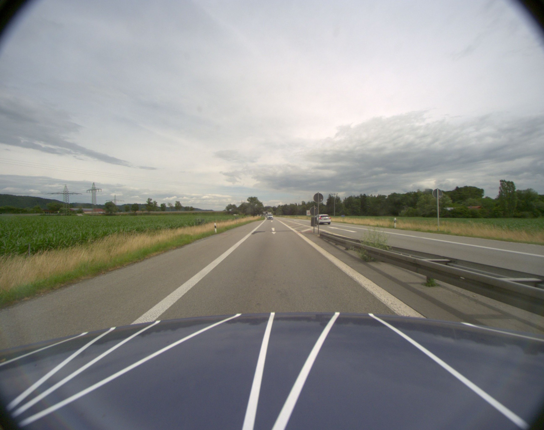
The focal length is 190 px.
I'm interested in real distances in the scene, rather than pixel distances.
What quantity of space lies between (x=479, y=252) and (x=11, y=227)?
40601 mm

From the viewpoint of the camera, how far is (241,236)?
50.1 feet

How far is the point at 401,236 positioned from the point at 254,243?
994 centimetres

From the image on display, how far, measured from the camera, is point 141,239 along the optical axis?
15.4m

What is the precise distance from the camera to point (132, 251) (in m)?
11.4

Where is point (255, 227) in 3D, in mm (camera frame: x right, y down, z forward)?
(-2402, 1361, 26004)

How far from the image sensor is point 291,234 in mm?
15393

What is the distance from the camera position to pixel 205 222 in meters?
37.0

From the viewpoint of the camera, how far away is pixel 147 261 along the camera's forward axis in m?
7.46

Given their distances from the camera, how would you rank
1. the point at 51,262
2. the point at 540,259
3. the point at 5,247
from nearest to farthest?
the point at 540,259, the point at 51,262, the point at 5,247

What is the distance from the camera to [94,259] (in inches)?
357

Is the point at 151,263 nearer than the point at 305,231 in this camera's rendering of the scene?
Yes

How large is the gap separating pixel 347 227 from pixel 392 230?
544 centimetres

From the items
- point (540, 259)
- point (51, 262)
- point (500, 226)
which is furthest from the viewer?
point (500, 226)

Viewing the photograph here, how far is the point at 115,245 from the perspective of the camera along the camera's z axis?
1411cm

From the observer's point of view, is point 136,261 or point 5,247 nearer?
point 136,261

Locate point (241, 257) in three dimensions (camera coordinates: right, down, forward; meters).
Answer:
(-1.24, 1.61, 7.63)

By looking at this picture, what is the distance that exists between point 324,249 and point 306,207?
5203 cm

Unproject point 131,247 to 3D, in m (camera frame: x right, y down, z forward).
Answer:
(-9.01, 1.94, 12.20)

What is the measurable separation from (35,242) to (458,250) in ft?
80.4

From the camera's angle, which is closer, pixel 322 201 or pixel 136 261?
pixel 136 261

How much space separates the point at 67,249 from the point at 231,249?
514 inches

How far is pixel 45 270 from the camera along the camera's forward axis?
6812mm
